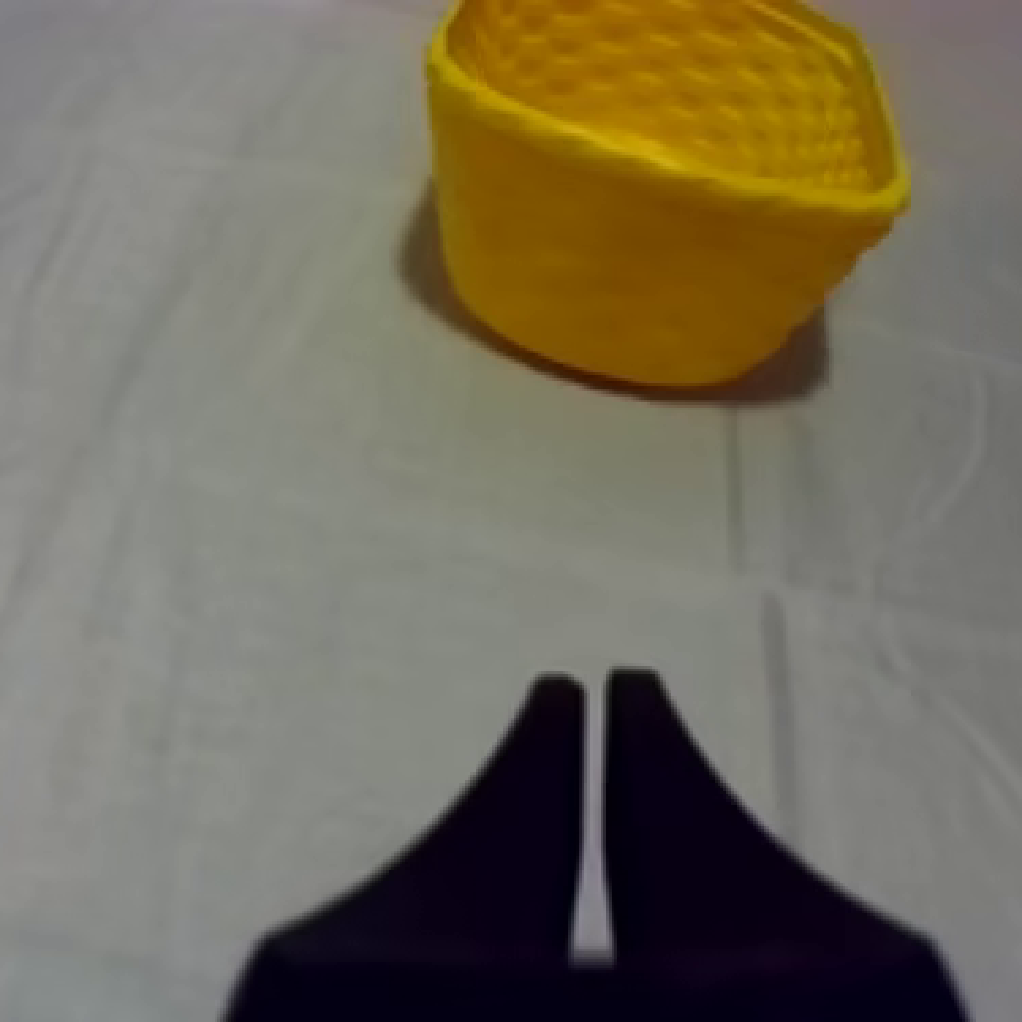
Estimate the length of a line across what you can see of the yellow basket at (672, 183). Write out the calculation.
True span: about 16.3 cm
Edge pixels: (438, 192), (906, 192)
Span in pixels = 906 - 438 = 468 px
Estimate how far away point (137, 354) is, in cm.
34.6
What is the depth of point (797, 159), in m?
0.48
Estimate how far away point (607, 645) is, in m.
0.33
